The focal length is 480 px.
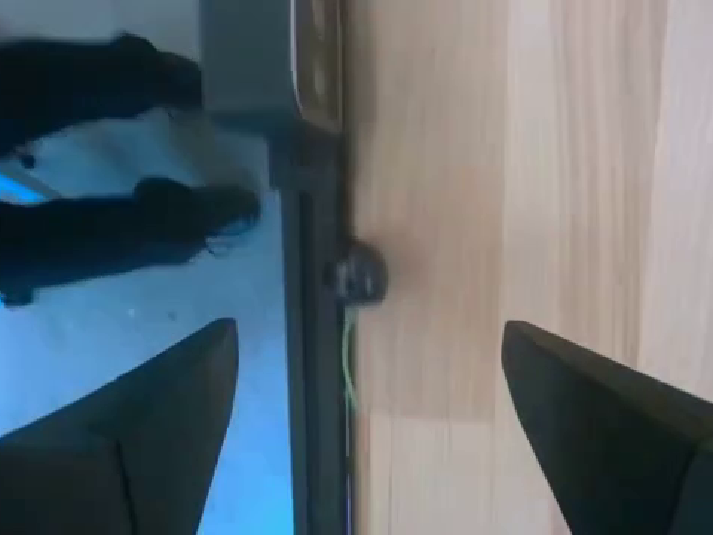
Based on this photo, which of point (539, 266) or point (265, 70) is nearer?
point (265, 70)

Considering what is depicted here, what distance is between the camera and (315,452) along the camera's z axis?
195mm

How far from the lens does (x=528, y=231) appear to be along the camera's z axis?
0.570ft

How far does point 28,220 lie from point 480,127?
14.8cm

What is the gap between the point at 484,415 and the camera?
181 mm

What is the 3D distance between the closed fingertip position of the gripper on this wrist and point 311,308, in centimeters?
8.1

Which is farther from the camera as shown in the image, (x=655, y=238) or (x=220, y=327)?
(x=655, y=238)

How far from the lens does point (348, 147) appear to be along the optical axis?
0.183m

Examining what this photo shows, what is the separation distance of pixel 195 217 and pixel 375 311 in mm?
75

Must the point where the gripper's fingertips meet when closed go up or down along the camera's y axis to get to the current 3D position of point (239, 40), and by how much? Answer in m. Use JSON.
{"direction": "up", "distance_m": 0.075}

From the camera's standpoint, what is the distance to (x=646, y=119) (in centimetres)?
16.3

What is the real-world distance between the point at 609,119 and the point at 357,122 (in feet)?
0.285

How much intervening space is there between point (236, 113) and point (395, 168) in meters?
0.074

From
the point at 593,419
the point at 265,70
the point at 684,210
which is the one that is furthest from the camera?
the point at 684,210

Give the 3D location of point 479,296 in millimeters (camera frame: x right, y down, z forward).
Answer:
(45, 11, 179)

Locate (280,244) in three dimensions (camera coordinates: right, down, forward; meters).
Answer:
(-0.030, -0.009, 0.189)

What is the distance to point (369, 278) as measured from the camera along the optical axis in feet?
0.581

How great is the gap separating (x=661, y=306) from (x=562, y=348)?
9.9 cm

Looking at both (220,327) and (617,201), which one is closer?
(220,327)

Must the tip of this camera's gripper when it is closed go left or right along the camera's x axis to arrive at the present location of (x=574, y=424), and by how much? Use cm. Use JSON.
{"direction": "right", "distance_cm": 3.3}

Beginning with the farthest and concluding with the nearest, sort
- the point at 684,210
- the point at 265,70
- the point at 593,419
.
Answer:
the point at 684,210
the point at 265,70
the point at 593,419

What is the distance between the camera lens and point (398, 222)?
18.3 cm

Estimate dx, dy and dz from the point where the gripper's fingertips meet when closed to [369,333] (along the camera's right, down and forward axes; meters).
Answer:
(0.000, 0.008, 0.079)

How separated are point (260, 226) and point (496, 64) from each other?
0.106 metres

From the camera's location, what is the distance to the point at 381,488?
19.2 centimetres

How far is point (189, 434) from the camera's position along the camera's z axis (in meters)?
0.075

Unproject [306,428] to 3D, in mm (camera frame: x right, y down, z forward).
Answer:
(-20, 65, 195)
